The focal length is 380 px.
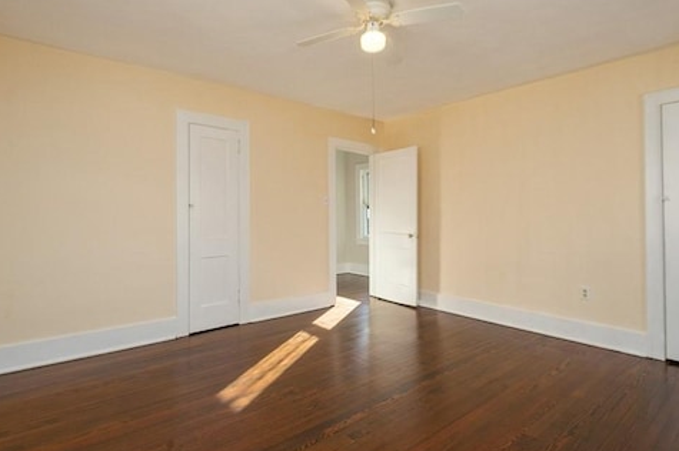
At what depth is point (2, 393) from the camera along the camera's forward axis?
8.57 ft

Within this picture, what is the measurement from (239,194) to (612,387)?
146 inches

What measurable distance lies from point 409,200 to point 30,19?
13.4ft

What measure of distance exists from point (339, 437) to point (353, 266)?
6.16 meters

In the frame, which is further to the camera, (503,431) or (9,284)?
(9,284)

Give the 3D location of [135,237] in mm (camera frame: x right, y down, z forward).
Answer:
(-1899, 112, 3554)

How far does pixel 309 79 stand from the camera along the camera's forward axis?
12.7 feet

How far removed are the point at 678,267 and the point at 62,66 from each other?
17.5ft

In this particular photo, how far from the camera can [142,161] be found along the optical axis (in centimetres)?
359

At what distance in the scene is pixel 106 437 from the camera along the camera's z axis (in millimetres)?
2102

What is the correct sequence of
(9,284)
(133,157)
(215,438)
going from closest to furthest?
(215,438) → (9,284) → (133,157)

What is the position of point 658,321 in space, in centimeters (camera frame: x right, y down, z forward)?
(267, 81, 321)

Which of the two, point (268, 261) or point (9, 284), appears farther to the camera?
point (268, 261)

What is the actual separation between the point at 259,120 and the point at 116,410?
3133 mm

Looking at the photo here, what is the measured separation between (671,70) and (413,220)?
2837 millimetres

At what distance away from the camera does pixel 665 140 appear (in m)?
3.17

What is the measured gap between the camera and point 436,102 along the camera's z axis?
464 centimetres

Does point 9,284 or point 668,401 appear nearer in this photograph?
point 668,401

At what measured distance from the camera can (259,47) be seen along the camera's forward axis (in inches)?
123

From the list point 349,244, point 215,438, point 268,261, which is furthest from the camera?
point 349,244

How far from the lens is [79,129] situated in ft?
10.7

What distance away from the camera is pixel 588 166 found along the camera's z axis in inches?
143

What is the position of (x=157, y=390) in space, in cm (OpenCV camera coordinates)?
(-126, 114, 266)
